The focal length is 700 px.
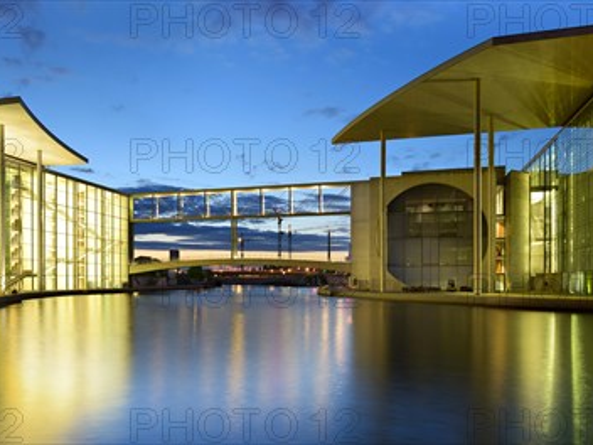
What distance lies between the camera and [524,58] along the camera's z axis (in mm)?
35498

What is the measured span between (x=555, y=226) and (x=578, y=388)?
44544mm

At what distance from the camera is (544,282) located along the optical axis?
168ft

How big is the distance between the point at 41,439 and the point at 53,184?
2120 inches

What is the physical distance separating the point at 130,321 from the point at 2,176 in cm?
2705

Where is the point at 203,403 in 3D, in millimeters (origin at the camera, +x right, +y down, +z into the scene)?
(-1149, 2225, 8552)

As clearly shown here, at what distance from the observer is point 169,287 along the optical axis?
2915 inches

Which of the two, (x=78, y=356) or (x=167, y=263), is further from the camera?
(x=167, y=263)

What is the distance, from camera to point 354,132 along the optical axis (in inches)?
2135

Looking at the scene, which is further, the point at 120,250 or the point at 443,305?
the point at 120,250

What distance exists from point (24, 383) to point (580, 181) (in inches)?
1630

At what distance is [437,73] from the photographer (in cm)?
3843

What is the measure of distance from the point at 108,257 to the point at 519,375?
61.8 meters

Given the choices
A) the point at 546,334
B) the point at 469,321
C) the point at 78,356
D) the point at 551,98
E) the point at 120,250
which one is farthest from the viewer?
the point at 120,250

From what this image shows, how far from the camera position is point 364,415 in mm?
7908

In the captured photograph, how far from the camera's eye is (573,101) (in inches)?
1786

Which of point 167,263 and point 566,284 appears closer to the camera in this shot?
point 566,284

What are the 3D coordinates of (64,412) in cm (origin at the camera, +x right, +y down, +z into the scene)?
(-269, 220, 809)

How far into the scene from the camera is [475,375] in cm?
1082

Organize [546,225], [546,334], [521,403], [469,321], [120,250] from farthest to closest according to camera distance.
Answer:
[120,250]
[546,225]
[469,321]
[546,334]
[521,403]

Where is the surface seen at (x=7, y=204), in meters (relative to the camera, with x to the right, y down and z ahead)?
(-21.46, -1.31, 51.67)

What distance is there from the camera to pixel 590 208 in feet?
138

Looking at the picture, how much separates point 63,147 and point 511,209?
112 feet
